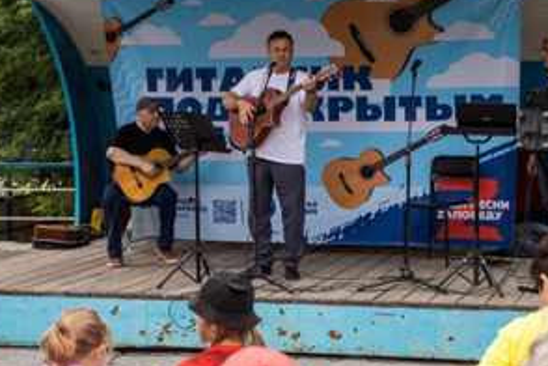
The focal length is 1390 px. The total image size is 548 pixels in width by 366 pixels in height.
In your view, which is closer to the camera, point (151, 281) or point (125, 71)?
point (151, 281)

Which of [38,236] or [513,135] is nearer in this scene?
[513,135]

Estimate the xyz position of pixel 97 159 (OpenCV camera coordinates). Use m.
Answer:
(-1.69, -0.22, 13.26)

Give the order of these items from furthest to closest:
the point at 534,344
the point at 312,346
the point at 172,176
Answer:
the point at 172,176, the point at 312,346, the point at 534,344

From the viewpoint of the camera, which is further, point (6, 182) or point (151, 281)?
point (6, 182)

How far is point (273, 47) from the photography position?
10022 millimetres

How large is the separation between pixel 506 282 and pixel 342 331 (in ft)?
4.98

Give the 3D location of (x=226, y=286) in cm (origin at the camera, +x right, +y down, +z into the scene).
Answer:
(-15, 33, 445)

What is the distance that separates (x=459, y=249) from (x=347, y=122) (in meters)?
1.42

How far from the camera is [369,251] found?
461 inches

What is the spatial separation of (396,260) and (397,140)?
1.08m

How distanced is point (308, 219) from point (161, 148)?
1477 mm

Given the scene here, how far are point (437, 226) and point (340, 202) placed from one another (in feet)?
2.79

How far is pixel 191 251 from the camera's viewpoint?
424 inches

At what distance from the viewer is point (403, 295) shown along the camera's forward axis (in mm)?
9159

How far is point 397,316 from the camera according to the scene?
883 cm

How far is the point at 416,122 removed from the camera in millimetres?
11572

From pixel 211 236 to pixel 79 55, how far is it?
91.2 inches

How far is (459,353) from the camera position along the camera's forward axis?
344 inches

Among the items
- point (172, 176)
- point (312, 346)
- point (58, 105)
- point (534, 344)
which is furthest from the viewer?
point (58, 105)

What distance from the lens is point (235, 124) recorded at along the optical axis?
38.4 ft

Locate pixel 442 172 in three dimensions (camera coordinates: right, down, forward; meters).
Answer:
(1.33, -0.08, 10.97)

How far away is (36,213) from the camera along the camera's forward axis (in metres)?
17.6
